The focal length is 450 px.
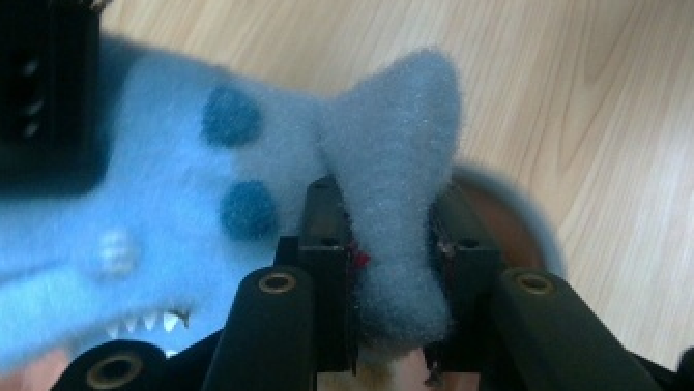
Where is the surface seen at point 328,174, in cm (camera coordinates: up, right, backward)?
(0.5, -0.4, -9.8)

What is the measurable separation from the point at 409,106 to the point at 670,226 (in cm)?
16.5

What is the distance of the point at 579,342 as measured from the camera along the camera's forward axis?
0.058 metres

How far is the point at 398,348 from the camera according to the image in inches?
3.19

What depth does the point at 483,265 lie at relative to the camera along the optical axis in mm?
74

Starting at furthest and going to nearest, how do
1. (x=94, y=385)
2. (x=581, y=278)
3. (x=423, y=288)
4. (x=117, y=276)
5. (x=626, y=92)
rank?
(x=626, y=92)
(x=581, y=278)
(x=117, y=276)
(x=423, y=288)
(x=94, y=385)

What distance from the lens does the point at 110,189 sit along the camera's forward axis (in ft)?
0.330

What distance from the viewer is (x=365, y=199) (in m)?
0.087

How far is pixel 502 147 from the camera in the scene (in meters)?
0.227

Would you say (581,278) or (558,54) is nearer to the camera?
(581,278)

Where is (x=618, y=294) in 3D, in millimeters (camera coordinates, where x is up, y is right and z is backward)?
(-42, 115, -191)

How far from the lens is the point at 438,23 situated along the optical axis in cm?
26.2

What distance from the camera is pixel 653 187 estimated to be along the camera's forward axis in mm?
201

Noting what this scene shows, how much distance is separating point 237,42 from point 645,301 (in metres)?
0.275

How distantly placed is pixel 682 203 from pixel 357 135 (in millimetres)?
175

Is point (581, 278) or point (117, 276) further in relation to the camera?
point (581, 278)

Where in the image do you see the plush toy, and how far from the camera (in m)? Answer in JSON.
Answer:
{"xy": [208, 189], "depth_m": 0.096}

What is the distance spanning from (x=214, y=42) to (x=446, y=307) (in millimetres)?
289
